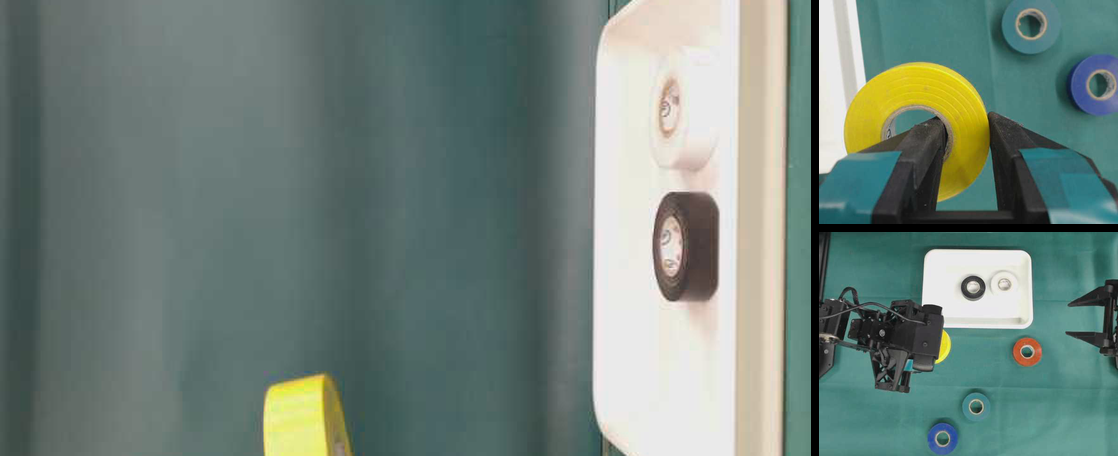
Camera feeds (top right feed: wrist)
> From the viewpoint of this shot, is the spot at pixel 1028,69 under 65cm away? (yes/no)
Yes.
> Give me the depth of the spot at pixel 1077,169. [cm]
About 8.2cm from the camera.
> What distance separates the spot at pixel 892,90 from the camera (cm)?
Depth: 14.1cm.
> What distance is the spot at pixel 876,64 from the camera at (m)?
It's about 0.380m away.
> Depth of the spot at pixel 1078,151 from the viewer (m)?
Its depth is about 0.386m.
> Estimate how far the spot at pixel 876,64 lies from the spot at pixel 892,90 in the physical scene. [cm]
Straight line: 25.6cm.
